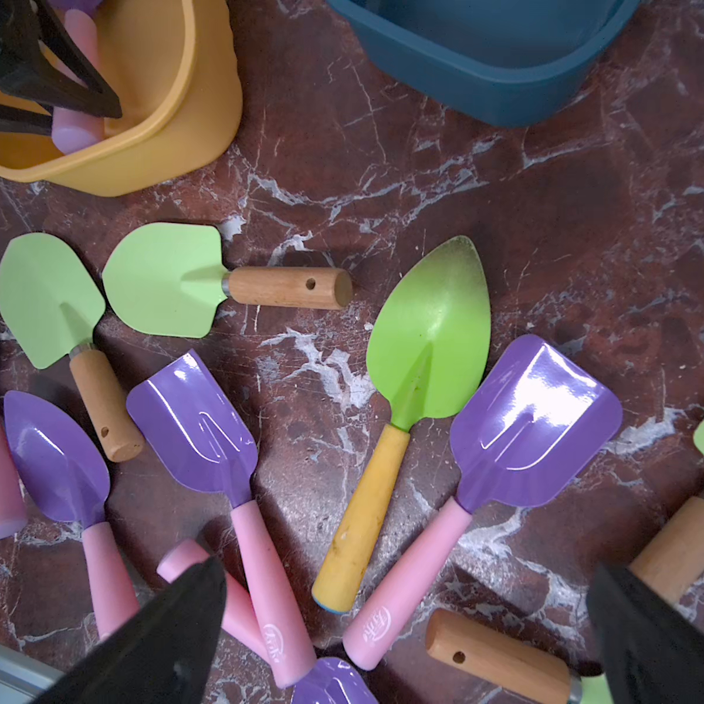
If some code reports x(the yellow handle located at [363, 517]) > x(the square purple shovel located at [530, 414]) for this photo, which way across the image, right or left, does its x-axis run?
Left

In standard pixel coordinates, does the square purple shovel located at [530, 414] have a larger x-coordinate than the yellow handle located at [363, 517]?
Yes

